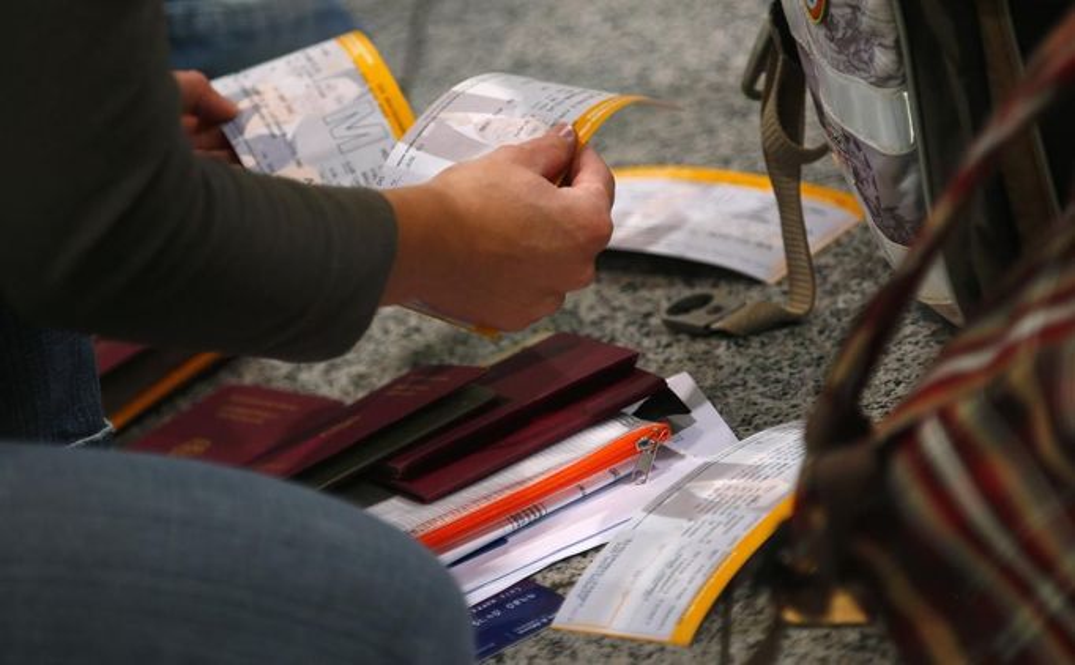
(1) Determine the distance from the folded ticket @ 689,542 to the white paper sheet @ 598,506. Give it in m.
Solution: 0.066 m
(2) Of the two, the dark red passport cover @ 531,438 and point 1055,148, which is closest to the camera?
Solution: Looks like point 1055,148.
(3) If I'm looking through this camera, how far away is the white paper sheet @ 598,506 in m?
Solution: 1.005 m, roughly.
(4) Estimate the camera's range to the folded ticket @ 689,542. Give it in m.
Solution: Looks like 0.949 m.
(5) What depth does the camera see point 282,421 at in m?
Solution: I'd estimate 1.137 m.
(6) how far apart point 552,443 and the dark red passport cover @ 531,438
Give it in m.
Solution: roughly 0.009 m
(7) Give me the range from the camera to point 74,131. Give it in m.
Solution: It's about 0.756 m away.
